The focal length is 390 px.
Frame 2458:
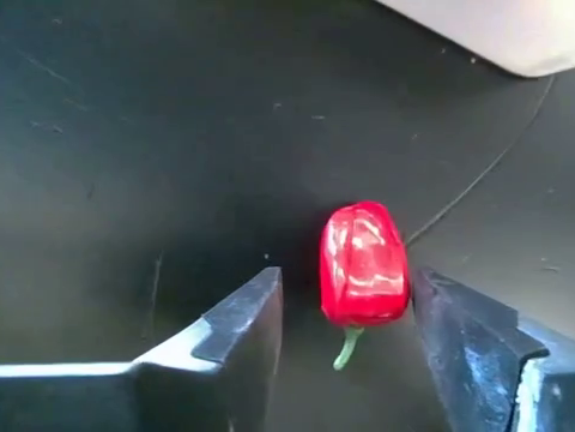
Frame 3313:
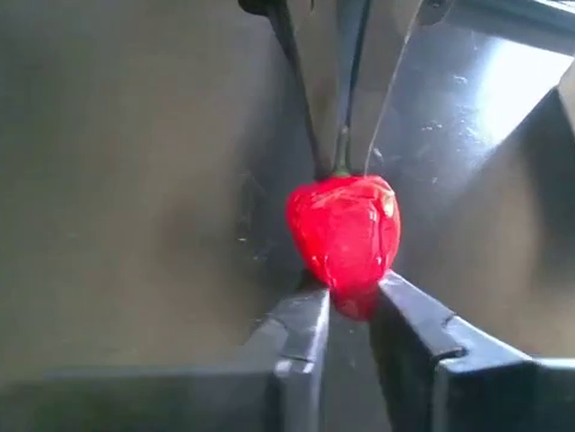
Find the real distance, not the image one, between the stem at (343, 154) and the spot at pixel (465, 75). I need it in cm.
26.1cm
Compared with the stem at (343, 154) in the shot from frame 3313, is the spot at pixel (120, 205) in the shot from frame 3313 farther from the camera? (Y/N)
Y
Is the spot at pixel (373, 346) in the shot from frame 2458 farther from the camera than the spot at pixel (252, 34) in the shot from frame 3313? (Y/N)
N
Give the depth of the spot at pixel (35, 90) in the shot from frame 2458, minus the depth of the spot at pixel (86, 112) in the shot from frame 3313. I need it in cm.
-11.1cm
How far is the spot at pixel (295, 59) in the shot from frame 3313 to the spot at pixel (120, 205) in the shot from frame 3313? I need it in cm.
14.3cm
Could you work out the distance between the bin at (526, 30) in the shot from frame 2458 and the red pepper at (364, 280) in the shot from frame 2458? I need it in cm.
8.5cm
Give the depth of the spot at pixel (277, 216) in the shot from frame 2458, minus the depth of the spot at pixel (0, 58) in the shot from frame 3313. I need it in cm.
-11.4cm
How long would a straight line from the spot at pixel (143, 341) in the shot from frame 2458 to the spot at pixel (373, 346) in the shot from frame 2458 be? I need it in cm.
7.7cm
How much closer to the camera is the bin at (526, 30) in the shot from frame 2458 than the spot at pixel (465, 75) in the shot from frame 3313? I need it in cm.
20.2cm
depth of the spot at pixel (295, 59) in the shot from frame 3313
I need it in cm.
10.3cm
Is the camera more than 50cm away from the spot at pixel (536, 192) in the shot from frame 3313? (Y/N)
N
